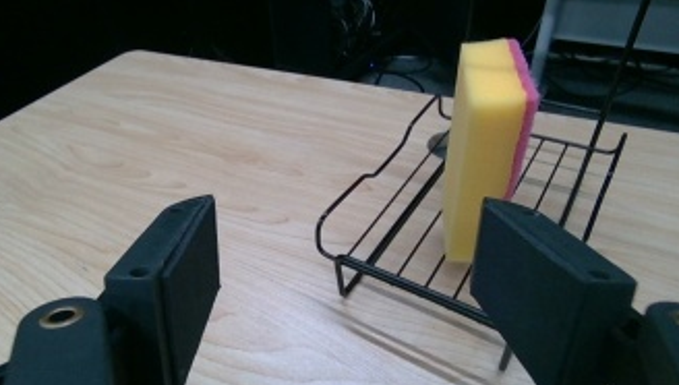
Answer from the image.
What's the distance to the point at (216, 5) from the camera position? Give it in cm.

165.0

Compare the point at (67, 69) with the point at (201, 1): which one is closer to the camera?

point at (67, 69)

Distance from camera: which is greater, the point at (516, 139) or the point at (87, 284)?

point at (87, 284)

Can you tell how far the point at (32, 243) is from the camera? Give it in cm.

37.7

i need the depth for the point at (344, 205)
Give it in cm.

37.8

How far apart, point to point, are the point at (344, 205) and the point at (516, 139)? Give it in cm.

18.1

